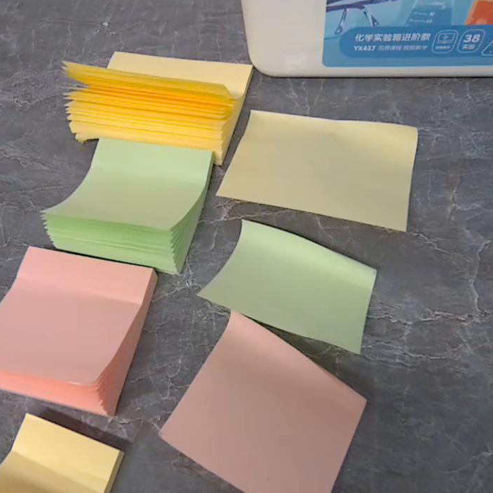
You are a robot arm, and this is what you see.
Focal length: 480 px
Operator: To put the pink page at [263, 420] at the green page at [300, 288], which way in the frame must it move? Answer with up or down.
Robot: up
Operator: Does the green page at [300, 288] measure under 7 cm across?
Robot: yes
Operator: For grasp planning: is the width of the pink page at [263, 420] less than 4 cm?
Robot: no
